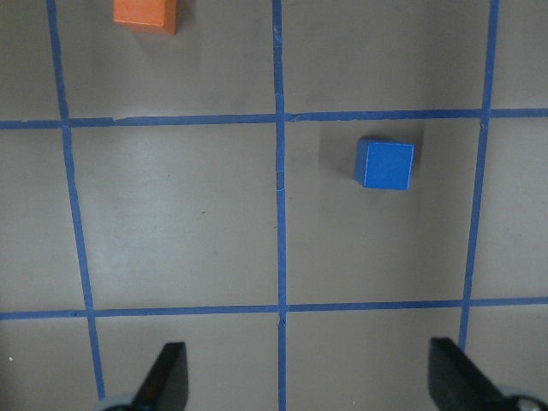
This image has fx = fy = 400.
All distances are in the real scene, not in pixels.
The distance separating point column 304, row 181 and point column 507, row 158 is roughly 24.3cm.
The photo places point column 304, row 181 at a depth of 47.5cm.
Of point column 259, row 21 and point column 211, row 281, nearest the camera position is point column 259, row 21.
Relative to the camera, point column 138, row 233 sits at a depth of 48.6cm.
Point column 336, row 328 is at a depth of 52.0cm.
